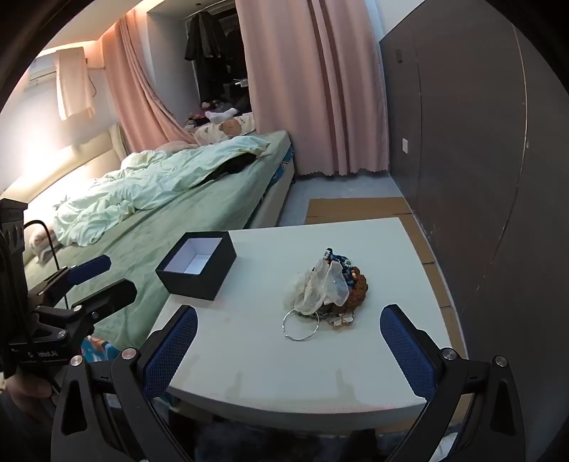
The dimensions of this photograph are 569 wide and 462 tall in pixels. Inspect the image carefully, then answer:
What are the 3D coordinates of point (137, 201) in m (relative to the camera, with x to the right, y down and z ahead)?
(-0.651, -0.188, 0.779)

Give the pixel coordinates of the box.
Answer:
(196,265)

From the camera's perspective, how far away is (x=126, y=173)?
1205 mm

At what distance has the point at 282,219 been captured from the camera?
4.519ft

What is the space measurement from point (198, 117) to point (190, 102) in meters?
0.289

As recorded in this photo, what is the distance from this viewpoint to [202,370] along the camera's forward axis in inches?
9.29

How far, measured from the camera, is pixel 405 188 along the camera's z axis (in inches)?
51.17

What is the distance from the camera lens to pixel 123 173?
47.21 inches

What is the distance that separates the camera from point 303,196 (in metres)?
1.594

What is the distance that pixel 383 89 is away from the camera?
4.049 feet

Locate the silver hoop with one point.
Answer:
(301, 325)

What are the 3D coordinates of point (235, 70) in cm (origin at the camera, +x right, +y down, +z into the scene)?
(-62.8, -212.5, 198.8)

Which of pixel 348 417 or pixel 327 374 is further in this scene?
pixel 327 374

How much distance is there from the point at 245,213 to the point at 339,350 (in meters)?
0.602

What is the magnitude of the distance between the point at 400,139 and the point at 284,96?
35.88 inches

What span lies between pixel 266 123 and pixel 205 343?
5.715ft

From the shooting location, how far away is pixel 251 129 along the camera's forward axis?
169.7 centimetres

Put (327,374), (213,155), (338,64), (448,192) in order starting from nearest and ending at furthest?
(327,374)
(448,192)
(213,155)
(338,64)

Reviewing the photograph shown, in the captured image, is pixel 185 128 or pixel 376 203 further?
pixel 185 128
